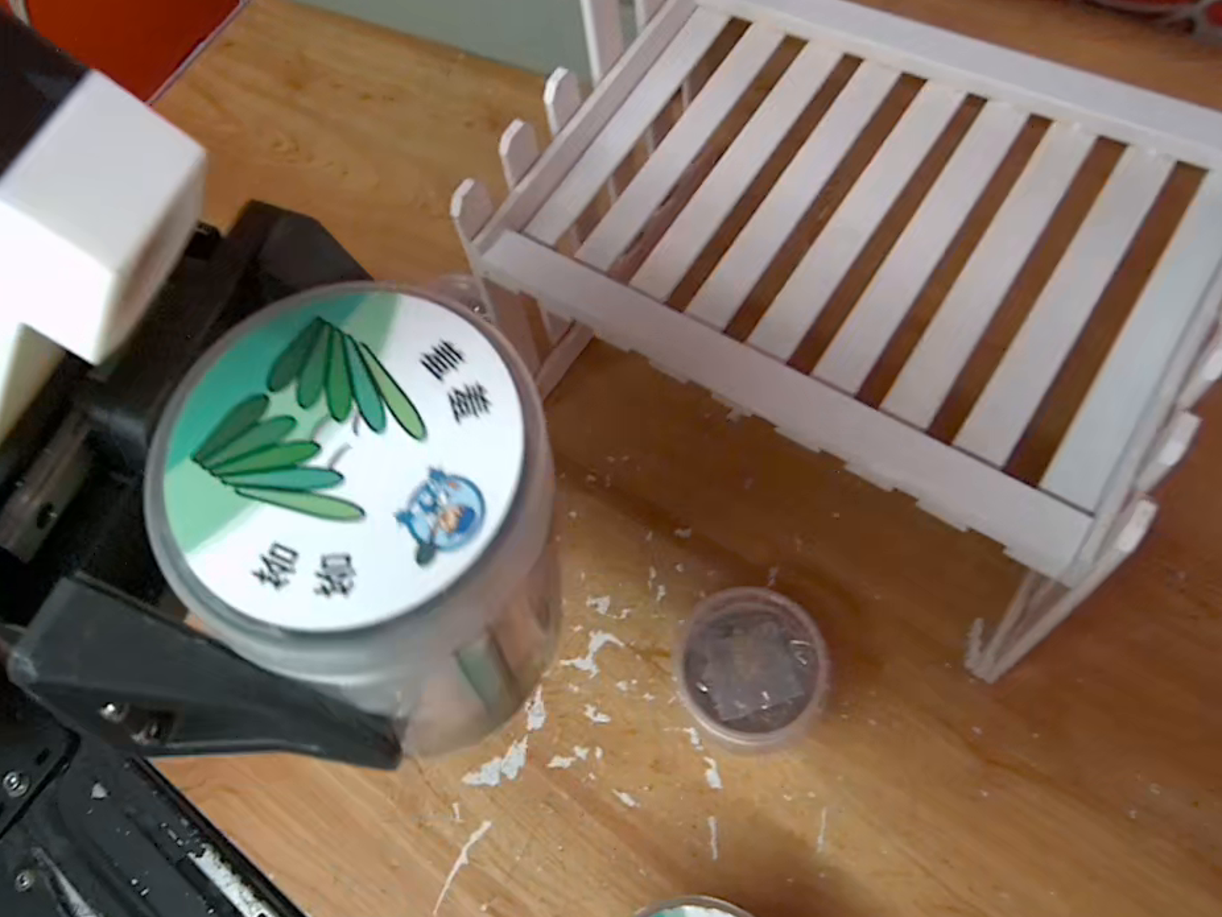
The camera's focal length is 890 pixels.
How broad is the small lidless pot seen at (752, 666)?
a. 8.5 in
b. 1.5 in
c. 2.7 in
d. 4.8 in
c
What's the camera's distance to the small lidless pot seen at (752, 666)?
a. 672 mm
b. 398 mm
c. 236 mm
b
